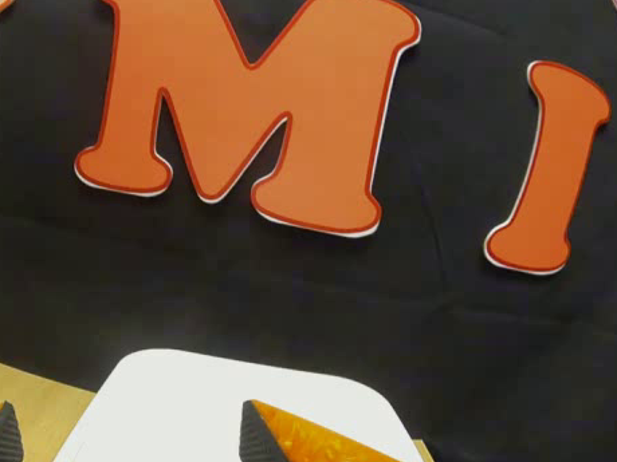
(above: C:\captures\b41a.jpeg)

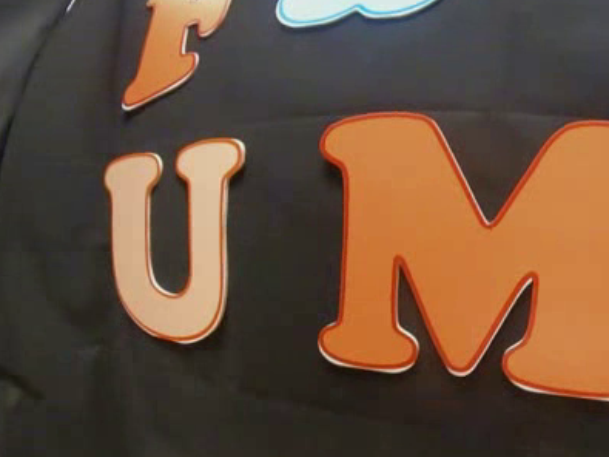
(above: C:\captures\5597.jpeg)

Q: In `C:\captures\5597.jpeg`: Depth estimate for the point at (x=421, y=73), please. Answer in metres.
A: The point at (x=421, y=73) is at a depth of 0.464 m.
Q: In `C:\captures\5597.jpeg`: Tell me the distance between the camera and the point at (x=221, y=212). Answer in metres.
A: Looking through the camera, the point at (x=221, y=212) is about 0.587 m away.
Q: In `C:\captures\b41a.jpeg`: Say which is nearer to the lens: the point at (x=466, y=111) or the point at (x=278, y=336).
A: Of the two, the point at (x=466, y=111) and the point at (x=278, y=336), the one nearest the camera is the point at (x=466, y=111).
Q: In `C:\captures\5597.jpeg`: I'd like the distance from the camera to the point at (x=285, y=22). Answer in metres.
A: The range from the camera to the point at (x=285, y=22) is 0.565 m.
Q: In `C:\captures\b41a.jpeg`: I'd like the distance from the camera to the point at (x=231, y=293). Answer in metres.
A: The point at (x=231, y=293) appears at a camera distance of 0.481 m.
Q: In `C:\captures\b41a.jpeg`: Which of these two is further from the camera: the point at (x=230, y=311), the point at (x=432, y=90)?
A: Between the point at (x=230, y=311) and the point at (x=432, y=90), the one lying at greater depth is the point at (x=230, y=311).
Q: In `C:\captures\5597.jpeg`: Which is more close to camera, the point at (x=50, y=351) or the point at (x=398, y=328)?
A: Depth-wise, of the point at (x=50, y=351) and the point at (x=398, y=328), the nearer is the point at (x=398, y=328).
